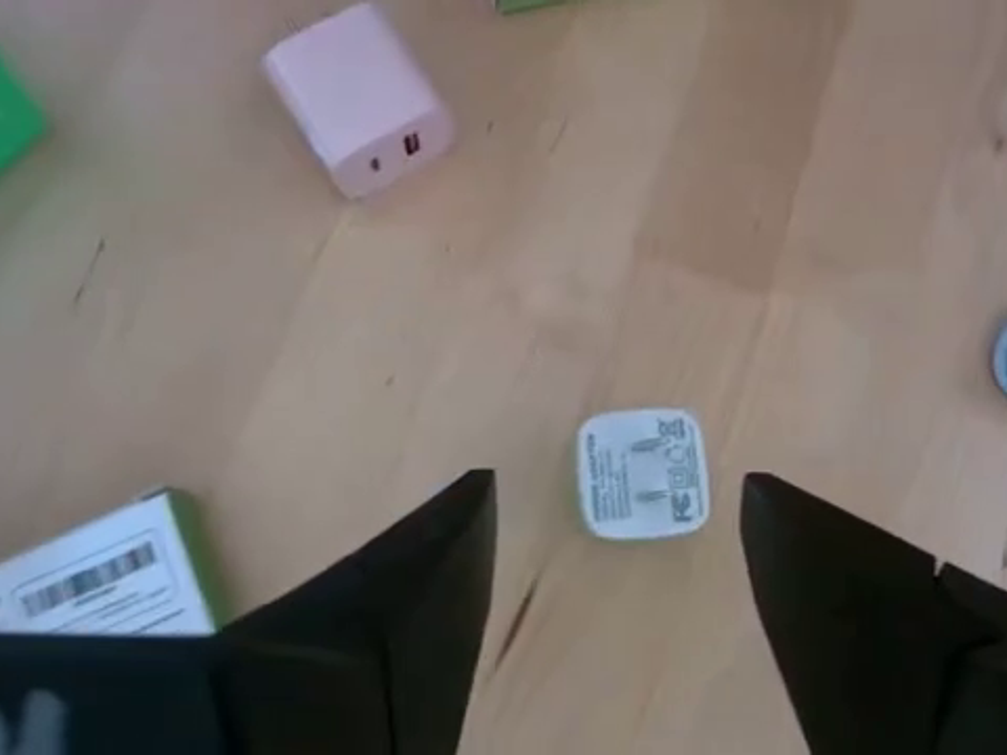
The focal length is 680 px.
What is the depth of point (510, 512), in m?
0.203
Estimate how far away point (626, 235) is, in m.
0.225
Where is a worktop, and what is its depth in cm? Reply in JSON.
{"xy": [869, 210], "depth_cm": 23.3}
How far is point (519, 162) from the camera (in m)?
0.228
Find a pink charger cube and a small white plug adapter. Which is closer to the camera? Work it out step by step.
Pink charger cube: at (361, 97), depth ≈ 20.2 cm
Small white plug adapter: at (643, 472), depth ≈ 17.2 cm
Comparison: 17.2 < 20.2
Answer: small white plug adapter
